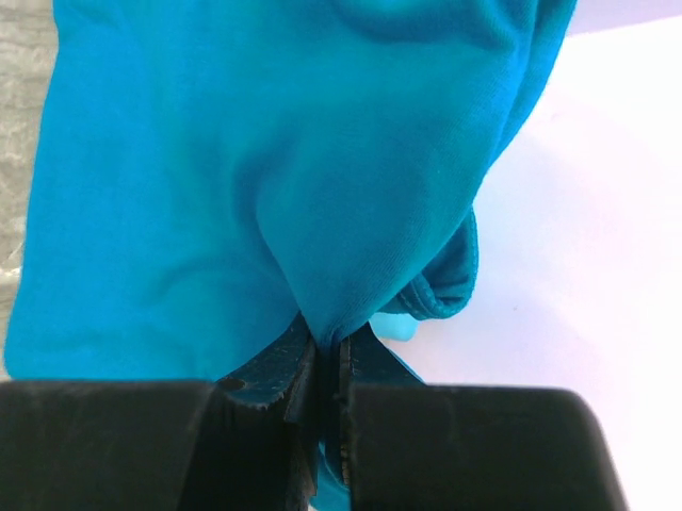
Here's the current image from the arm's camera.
Operator: Between the point at (142, 317) and the point at (183, 142), what's the distance (m)? Digits only.
Robot: 0.082
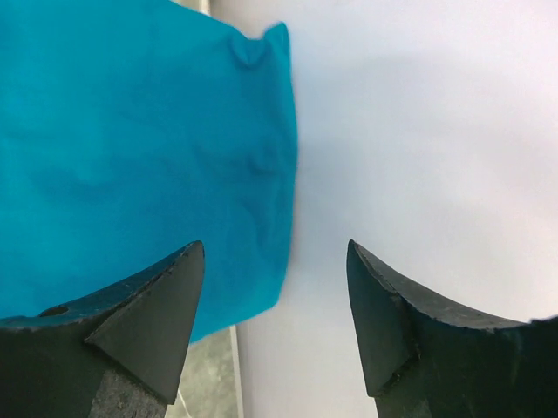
Operator: Between the point at (437, 124) and the point at (527, 82), what's the distance (m)? Digits only.
Robot: 0.041
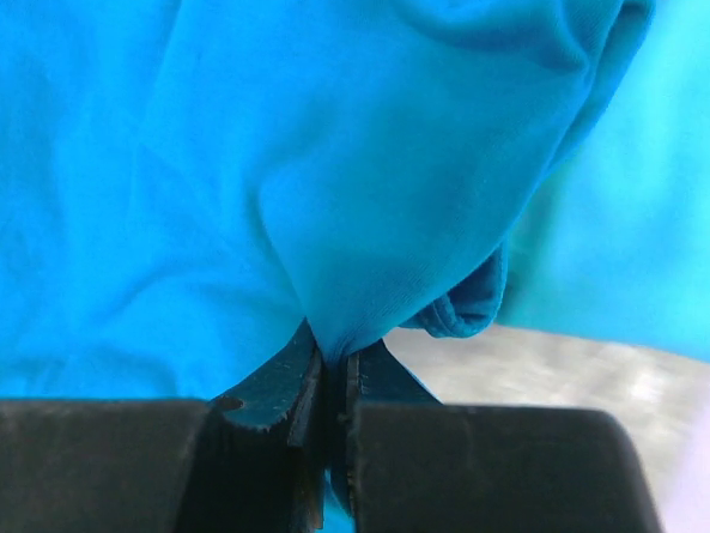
Operator: Between the point at (231, 200) and the point at (559, 310), what's the distance (m)? Digits only.
Robot: 0.181
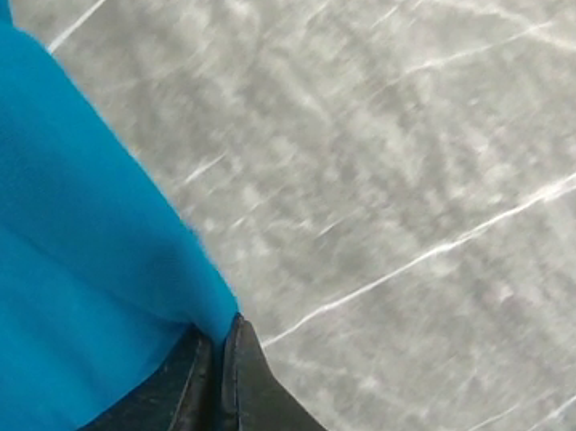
Operator: Between the point at (522, 154) and the point at (141, 157), what's the distance (m)? Digits only.
Robot: 0.172
